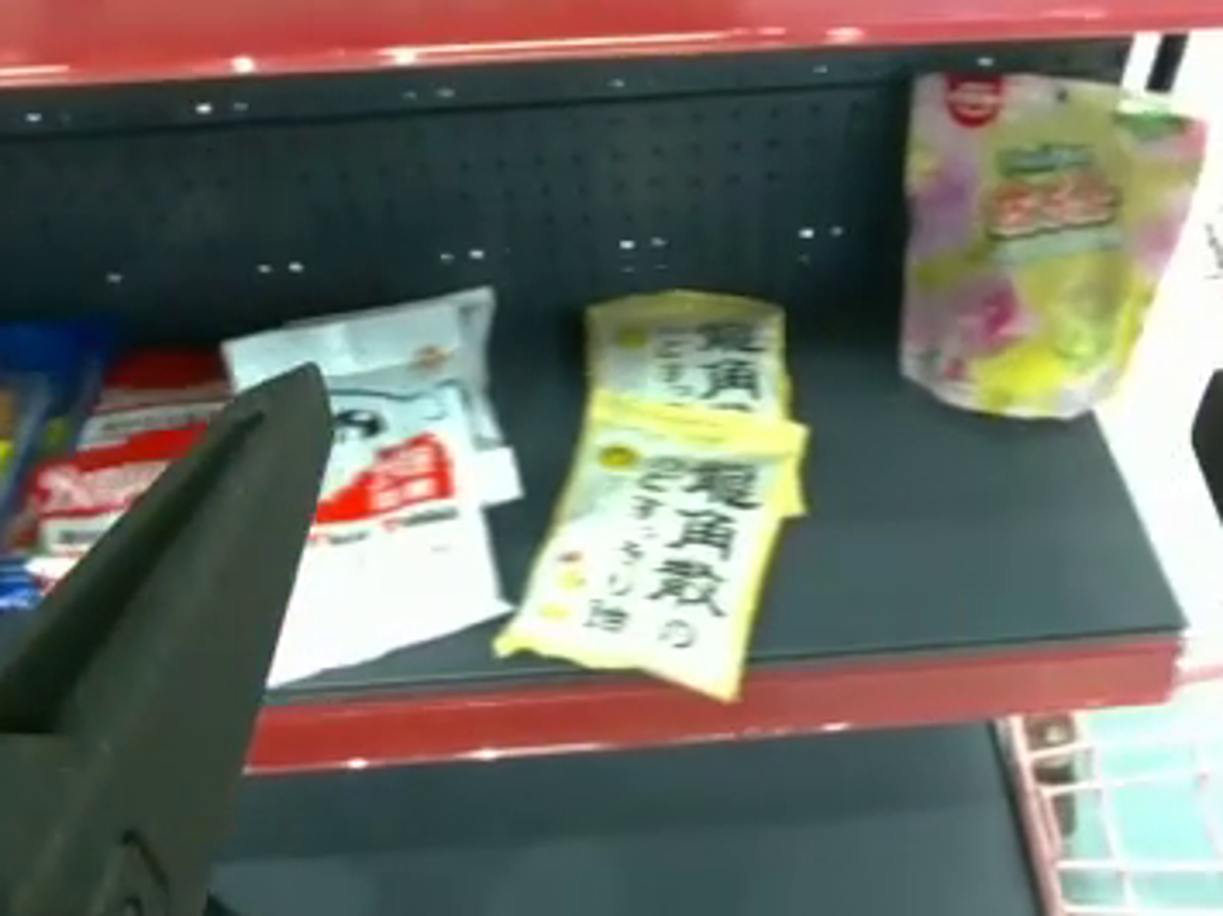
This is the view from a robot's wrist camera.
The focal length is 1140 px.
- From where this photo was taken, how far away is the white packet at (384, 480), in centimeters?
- roughly 65.2 cm
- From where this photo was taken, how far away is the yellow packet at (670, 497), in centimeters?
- roughly 66.3 cm
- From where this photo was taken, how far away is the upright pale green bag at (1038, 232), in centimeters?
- roughly 67.0 cm
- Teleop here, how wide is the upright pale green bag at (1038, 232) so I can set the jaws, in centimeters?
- roughly 15.8 cm
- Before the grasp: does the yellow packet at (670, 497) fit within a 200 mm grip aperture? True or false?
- true
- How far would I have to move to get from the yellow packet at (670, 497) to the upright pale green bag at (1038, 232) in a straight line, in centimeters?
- roughly 26.8 cm
